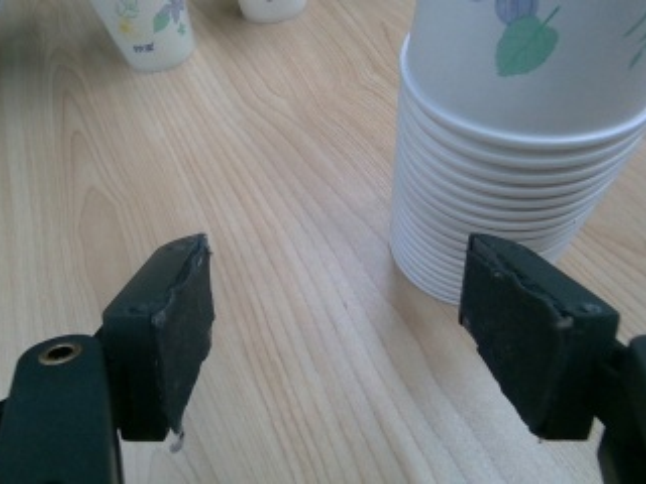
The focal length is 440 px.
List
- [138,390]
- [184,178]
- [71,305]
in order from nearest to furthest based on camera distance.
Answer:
[138,390] → [71,305] → [184,178]

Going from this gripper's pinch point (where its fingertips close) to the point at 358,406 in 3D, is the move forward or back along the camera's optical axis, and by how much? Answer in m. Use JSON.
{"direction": "forward", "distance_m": 0.059}

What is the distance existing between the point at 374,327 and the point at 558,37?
126mm

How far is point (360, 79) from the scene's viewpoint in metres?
0.283

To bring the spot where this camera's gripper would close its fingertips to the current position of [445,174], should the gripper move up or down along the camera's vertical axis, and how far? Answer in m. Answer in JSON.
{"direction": "up", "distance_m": 0.027}

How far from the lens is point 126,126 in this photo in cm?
28.1

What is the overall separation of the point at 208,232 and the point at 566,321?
0.609ft

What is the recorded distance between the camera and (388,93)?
10.74 inches

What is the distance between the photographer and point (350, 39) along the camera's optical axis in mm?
309

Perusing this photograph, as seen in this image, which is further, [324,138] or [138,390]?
[324,138]

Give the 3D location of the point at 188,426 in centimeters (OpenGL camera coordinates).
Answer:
(-5.4, -7.4, -17.3)

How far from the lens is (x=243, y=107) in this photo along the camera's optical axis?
0.280 m

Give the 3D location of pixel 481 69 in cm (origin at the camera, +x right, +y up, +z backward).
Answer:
(3.8, 4.2, -10.7)

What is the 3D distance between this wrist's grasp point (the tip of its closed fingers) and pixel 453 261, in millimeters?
71

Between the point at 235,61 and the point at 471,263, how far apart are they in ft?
0.878

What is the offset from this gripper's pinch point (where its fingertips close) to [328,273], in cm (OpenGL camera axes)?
(-0.1, -0.8, -9.3)

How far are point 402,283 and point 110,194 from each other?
0.567 ft

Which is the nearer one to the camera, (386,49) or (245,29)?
(386,49)

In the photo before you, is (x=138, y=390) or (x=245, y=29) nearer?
(x=138, y=390)

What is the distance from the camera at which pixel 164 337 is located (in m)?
0.069

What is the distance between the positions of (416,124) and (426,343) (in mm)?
93

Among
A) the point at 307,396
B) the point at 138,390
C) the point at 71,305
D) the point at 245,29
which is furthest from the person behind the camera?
the point at 245,29

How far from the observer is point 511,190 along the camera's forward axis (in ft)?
0.424

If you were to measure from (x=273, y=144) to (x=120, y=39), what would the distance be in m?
0.142

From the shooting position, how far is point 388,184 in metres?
0.233

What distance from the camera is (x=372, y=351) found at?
0.183 meters

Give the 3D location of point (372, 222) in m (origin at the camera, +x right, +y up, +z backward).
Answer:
(0.024, 0.010, -0.220)
